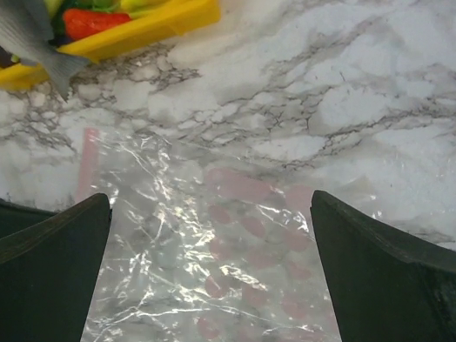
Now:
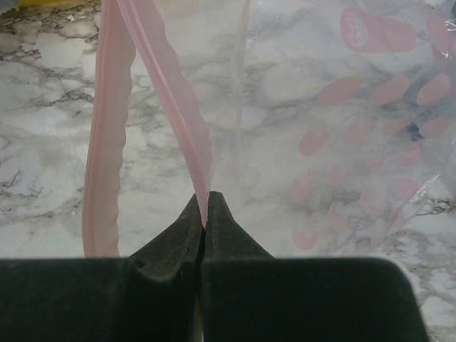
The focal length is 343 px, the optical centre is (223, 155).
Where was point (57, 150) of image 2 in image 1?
[128, 183]
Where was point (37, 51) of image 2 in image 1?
[114, 97]
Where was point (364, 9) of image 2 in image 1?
[443, 8]
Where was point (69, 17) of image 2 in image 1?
[137, 63]
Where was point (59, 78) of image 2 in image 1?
[130, 119]
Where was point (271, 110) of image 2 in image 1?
[329, 137]
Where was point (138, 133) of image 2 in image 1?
[195, 167]
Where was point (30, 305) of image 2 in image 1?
on the gripper
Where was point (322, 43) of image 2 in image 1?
[388, 56]
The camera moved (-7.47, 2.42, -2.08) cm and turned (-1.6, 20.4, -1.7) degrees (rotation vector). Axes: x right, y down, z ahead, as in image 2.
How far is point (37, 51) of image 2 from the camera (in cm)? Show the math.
Same point in image 1: (114, 97)
Lens distortion: small
Corrected for the turn = (114, 97) rotated by (1.6, -20.4, 1.7) degrees = (-44, 68)
Shift in x = -44 − 37 = -81 px
Pixels from centre = -44 − 223 = -267 px
Depth = (focal length × move right − pixels from centre × move ahead) ÷ shift = (343 × (-7.47) − (-267) × (-2.08)) ÷ (-81) = (-2562.21 − 555.36) ÷ (-81) = -3117.57 ÷ (-81) = 38.5 cm
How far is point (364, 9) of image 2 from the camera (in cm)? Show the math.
Same point in image 1: (443, 8)
Lens distortion: small
Corrected for the turn = (443, 8) rotated by (1.6, -20.4, 1.7) degrees = (303, 22)
Shift in x = 303 − 364 = -61 px
Pixels from centre = 303 − 223 = 80 px
Depth = (focal length × move right − pixels from centre × move ahead) ÷ shift = (343 × (-7.47) − 80 × (-2.08)) ÷ (-61) = (-2562.21 − (-166.4)) ÷ (-61) = -2395.81 ÷ (-61) = 39.3 cm
